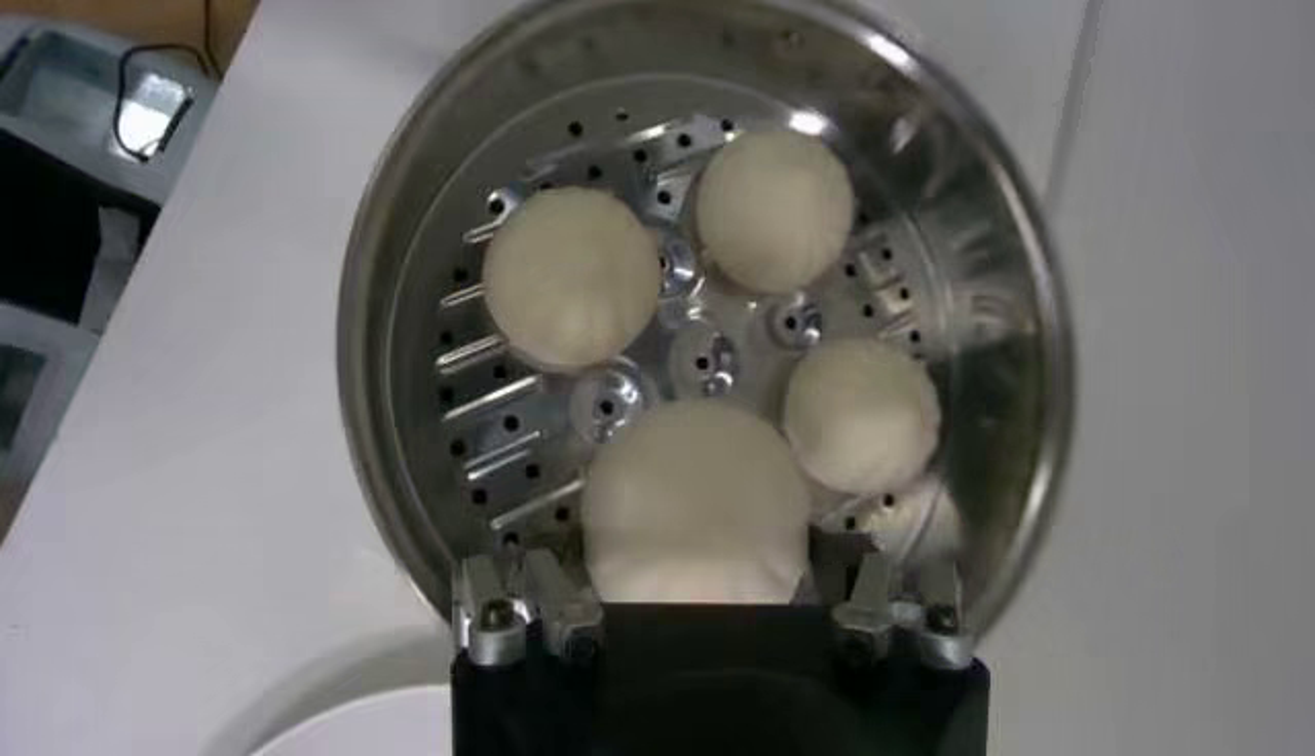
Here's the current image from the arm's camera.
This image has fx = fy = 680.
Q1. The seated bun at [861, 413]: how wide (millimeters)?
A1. 69mm

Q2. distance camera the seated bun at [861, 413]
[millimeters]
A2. 291mm

